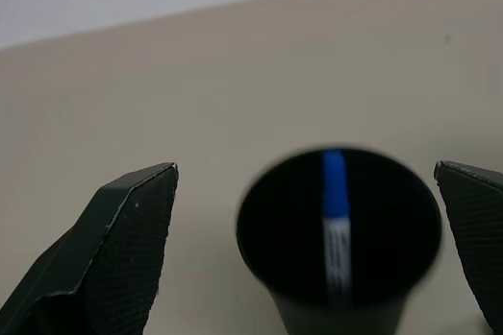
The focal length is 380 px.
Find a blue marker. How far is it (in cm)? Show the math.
Pixel: (332, 208)
Endpoints: (324, 228), (350, 227)
Size in pixels = sqrt((350 - 324)^2 + (228 - 227)^2) = 26 px
Actual size: about 1.2 cm
Distance from the camera = focal length * actual size / size in pixels = 380 * 1.2 / 26 = 17.5 cm
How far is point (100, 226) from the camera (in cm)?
6.5
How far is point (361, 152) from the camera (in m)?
0.18
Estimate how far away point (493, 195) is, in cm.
7.6
